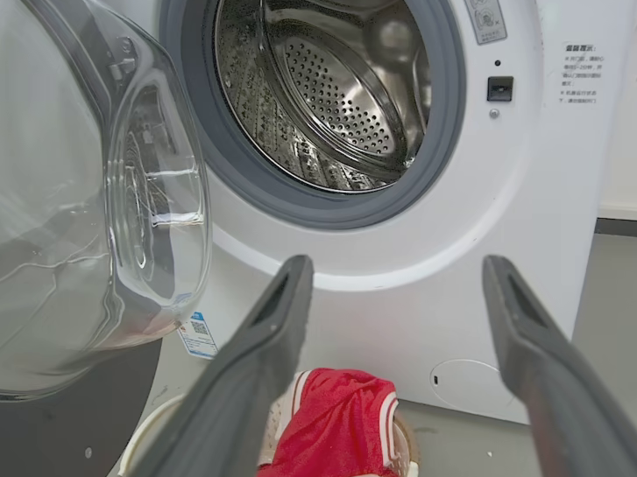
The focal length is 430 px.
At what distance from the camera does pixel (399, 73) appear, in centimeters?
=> 78.3 cm
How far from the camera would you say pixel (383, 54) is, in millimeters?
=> 777 mm
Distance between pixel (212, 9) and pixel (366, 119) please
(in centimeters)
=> 38.8 cm
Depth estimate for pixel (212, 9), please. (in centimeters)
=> 52.8 cm
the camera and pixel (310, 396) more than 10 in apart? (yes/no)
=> yes
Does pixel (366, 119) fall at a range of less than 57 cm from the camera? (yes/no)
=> no
